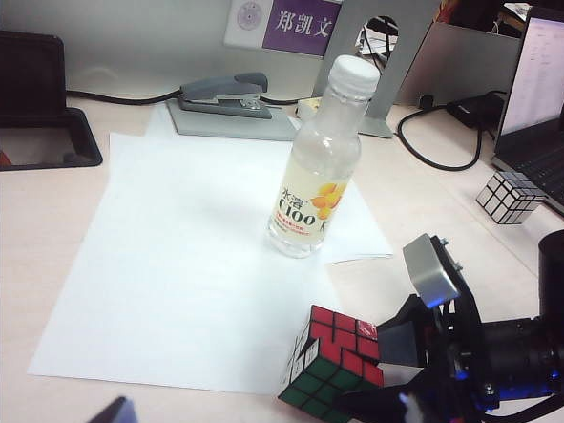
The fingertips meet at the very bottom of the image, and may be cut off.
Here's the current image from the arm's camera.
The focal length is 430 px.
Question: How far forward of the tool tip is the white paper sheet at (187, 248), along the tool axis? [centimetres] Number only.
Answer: 29.6

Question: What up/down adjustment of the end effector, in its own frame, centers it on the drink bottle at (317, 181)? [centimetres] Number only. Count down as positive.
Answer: 7.5

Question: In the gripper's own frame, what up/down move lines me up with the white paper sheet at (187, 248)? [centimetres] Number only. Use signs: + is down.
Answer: 14.2

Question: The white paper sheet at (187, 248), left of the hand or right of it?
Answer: left

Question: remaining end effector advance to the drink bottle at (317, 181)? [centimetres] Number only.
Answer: 30.6

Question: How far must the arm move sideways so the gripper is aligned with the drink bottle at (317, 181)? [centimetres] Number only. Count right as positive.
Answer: 1.3

